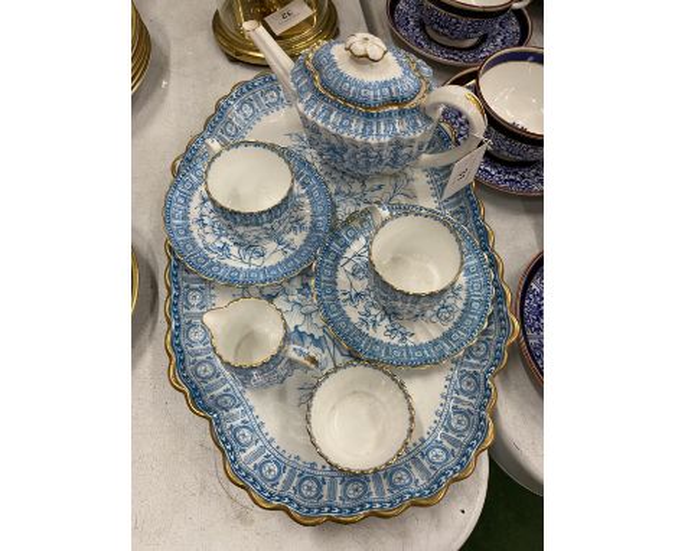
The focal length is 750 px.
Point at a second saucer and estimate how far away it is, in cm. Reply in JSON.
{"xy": [387, 328], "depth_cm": 58.8}
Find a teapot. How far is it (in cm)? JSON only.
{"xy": [369, 104], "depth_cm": 55.2}
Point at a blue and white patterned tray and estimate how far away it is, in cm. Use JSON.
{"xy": [279, 408], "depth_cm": 57.5}
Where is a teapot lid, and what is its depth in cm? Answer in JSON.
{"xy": [368, 74], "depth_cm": 55.3}
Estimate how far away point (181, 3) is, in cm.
78.3
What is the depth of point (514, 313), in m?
0.60
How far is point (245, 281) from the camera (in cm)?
59.8
